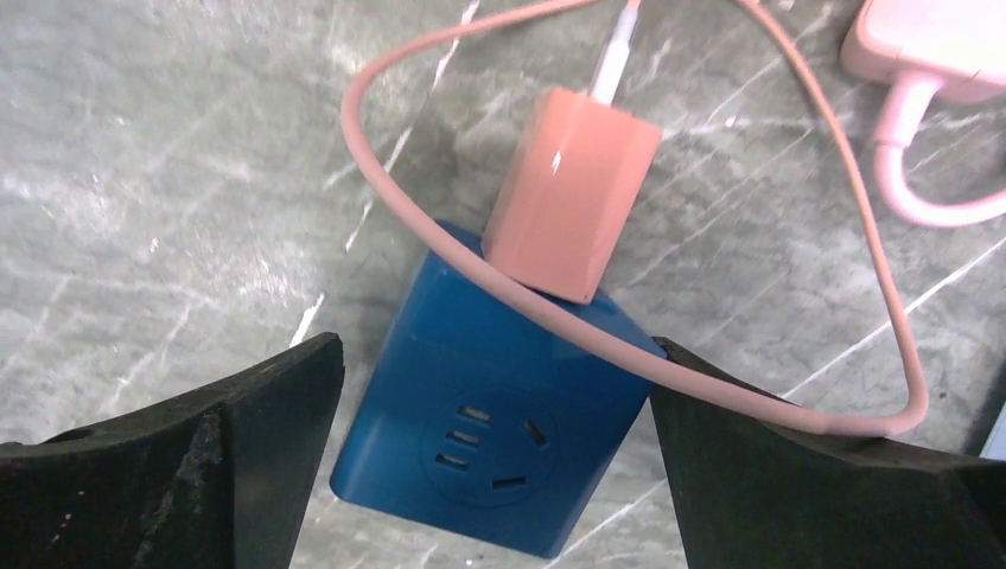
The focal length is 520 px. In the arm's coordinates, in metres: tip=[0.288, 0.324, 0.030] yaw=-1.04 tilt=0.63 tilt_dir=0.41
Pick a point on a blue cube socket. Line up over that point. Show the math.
Blue cube socket: pixel (498, 440)
Spot straight below the gripper: (492, 346)
Gap right in the picture ≈ 0.000 m
Gap up in the picture ≈ -0.007 m
Picture right, in the arm's axes = (cos(yaw), sin(yaw)) = (cos(-1.04), sin(-1.04)) = (0.506, -0.862)
Picture up, in the arm's axes = (-sin(yaw), cos(yaw)) = (0.862, 0.506)
Move = gap right * picture right + gap up * picture up = 0.000 * (0.506, -0.862) + (-0.007) * (0.862, 0.506) = (-0.006, -0.004) m
Goal = tip + move = (0.288, 0.324) + (-0.006, -0.004) = (0.282, 0.320) m
Distance to move = sqrt((-0.006)^2 + (-0.004)^2) = 0.007 m
Lined up before moving (within 0.02 m)? 0.007 < 0.02, so yes
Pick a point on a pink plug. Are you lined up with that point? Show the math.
Pink plug: pixel (570, 196)
Spot straight below the gripper: (492, 346)
Gap right in the picture ≈ 0.015 m
Gap up in the picture ≈ 0.046 m
Picture right, in the arm's axes = (cos(yaw), sin(yaw)) = (cos(-1.04), sin(-1.04)) = (0.506, -0.862)
Picture up, in the arm's axes = (-sin(yaw), cos(yaw)) = (0.862, 0.506)
Move = gap right * picture right + gap up * picture up = 0.015 * (0.506, -0.862) + 0.046 * (0.862, 0.506) = (0.047, 0.010) m
Goal = tip + move = (0.288, 0.324) + (0.047, 0.010) = (0.335, 0.334) m
Distance to move = sqrt(0.047^2 + 0.010^2) = 0.048 m
Lined up (within 0.02 m)? 0.048 >= 0.02, so no
